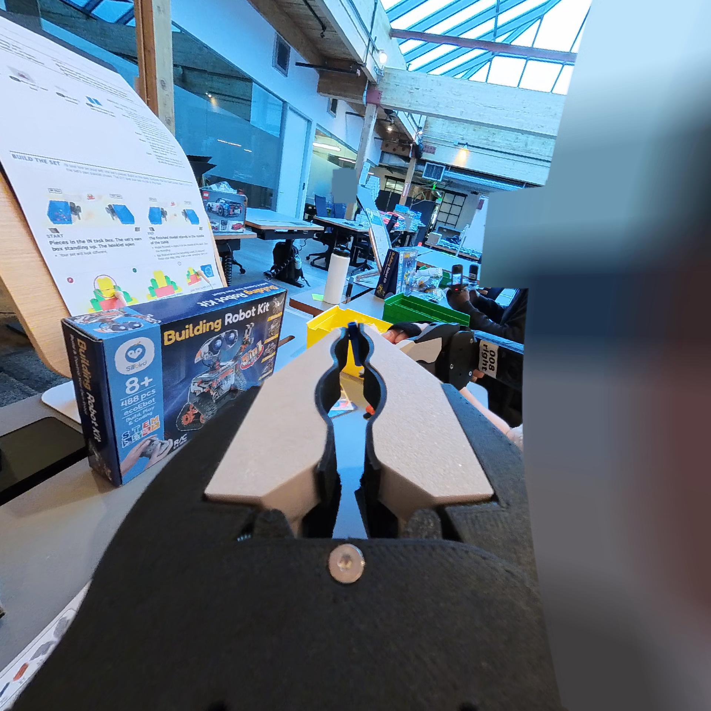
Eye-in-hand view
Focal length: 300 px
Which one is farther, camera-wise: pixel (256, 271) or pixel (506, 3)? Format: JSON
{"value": "pixel (506, 3)"}
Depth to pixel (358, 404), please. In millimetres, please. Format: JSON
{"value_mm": 679}
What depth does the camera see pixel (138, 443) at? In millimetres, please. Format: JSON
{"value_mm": 388}
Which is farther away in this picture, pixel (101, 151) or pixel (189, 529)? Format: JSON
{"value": "pixel (101, 151)"}
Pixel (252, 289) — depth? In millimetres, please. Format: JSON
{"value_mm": 516}
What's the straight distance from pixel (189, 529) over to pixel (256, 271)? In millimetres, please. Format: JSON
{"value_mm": 4216}
